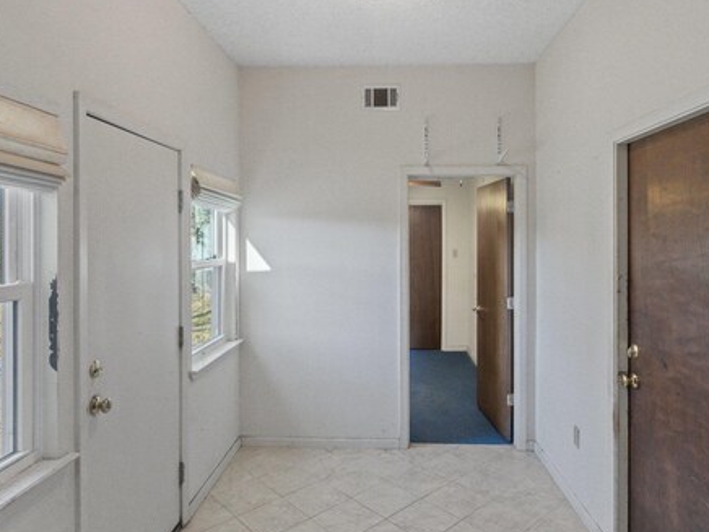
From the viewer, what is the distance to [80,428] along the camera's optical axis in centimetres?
162

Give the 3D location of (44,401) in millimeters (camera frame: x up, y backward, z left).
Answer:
(-434, -1527, 999)

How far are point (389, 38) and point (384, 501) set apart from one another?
8.89ft

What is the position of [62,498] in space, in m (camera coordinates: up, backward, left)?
(-0.76, -1.55, 0.95)

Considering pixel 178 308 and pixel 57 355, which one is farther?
pixel 178 308

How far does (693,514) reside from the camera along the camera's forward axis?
5.02 ft

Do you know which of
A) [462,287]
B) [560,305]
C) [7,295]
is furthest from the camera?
[462,287]

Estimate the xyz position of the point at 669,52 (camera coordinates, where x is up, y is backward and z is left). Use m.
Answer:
(0.77, -1.51, -1.14)

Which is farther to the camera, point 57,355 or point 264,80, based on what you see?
point 264,80

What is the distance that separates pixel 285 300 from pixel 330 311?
0.34 meters

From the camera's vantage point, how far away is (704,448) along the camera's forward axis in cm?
146

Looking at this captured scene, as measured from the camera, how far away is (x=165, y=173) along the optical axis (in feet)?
7.15

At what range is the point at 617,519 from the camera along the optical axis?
77.3 inches

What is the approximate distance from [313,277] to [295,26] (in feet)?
5.26

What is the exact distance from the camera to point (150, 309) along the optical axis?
6.78 ft

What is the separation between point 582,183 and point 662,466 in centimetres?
136

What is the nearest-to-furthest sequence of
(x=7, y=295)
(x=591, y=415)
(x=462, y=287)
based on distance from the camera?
(x=7, y=295)
(x=591, y=415)
(x=462, y=287)

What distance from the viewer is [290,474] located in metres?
2.89

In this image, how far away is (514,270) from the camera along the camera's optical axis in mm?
3096

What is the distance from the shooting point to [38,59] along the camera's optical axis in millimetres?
1404

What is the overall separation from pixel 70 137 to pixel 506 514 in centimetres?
263

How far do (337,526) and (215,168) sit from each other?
6.98 ft

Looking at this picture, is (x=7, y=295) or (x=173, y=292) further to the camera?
(x=173, y=292)
